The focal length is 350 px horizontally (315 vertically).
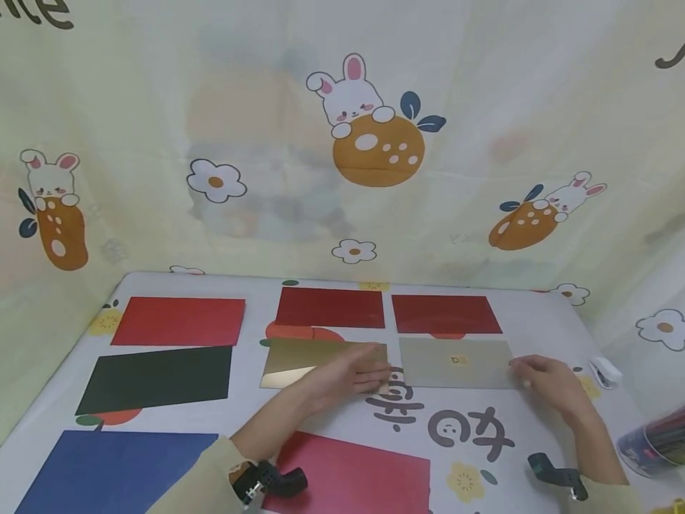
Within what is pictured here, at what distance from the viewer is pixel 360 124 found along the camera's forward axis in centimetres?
47.7

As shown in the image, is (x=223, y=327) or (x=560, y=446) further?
(x=223, y=327)

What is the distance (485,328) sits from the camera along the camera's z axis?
727mm

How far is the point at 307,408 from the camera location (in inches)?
18.65

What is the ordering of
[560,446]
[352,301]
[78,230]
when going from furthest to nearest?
1. [352,301]
2. [78,230]
3. [560,446]

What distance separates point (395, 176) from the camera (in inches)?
21.46

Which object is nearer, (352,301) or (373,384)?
(373,384)

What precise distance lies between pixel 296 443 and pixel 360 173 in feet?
1.513

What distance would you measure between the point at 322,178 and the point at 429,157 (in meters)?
0.168

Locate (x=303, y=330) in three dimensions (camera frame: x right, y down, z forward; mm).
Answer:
(-77, 161, 698)

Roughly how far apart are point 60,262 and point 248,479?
45.4 cm

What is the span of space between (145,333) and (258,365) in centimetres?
21.9

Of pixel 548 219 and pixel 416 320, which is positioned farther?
pixel 416 320

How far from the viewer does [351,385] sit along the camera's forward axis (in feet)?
1.809

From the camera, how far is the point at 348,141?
19.65 inches

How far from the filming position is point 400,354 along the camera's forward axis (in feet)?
2.188

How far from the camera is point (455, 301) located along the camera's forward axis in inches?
30.97

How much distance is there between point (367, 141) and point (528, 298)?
1.915 feet

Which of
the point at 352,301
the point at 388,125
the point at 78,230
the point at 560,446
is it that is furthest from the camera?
the point at 352,301

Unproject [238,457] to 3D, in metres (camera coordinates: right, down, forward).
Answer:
(-0.123, 0.263, 0.419)

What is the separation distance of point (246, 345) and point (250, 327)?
0.145 feet

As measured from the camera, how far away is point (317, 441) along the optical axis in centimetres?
52.8

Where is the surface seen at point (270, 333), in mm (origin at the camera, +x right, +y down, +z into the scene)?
(-138, 164, 682)
